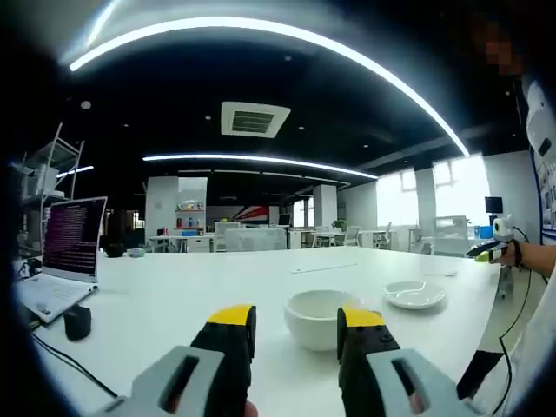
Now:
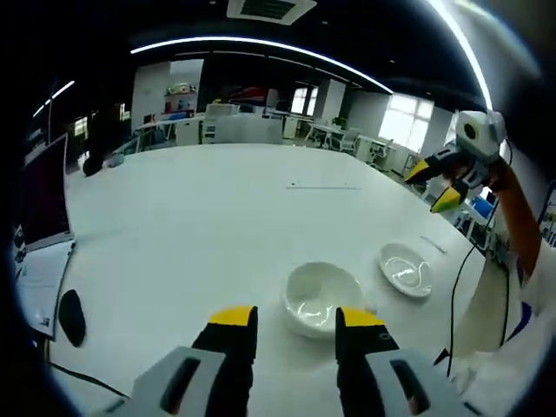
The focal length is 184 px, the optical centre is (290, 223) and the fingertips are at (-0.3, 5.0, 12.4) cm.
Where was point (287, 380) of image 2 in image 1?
[293, 390]
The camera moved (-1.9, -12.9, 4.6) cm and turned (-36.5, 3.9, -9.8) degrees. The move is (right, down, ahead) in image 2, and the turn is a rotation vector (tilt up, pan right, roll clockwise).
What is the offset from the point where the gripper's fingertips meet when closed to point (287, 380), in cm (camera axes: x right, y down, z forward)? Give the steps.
In image 1: (293, 390)
Lens distortion: too large to triangulate
Estimated depth ≈ 15.4 cm
Right of the camera ≈ -0.2 cm
Down from the camera ≈ 18.3 cm
Offset = (right, down, depth) − fingertips = (-0.2, 18.3, 15.4) − (-0.3, 5.0, 12.4) = (0.1, 13.3, 3.0) cm
Between the fingers? no
